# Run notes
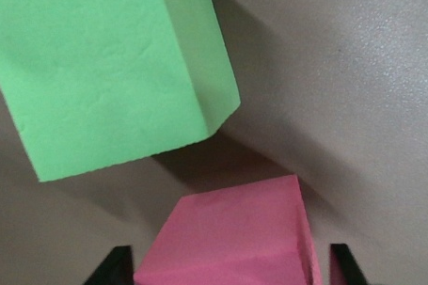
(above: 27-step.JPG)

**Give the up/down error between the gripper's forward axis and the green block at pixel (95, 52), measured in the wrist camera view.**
up 8.5 cm

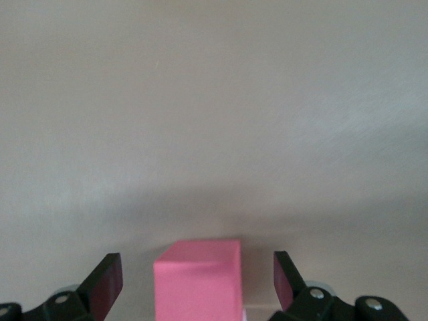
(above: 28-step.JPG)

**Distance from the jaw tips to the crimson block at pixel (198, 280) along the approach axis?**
1.0 cm

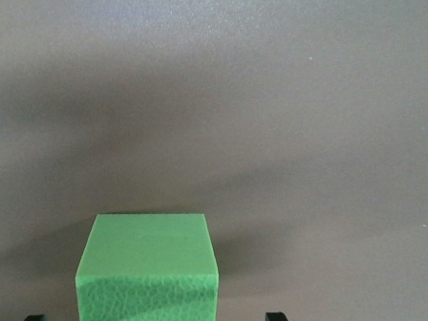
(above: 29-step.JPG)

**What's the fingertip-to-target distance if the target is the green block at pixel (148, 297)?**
1.2 cm

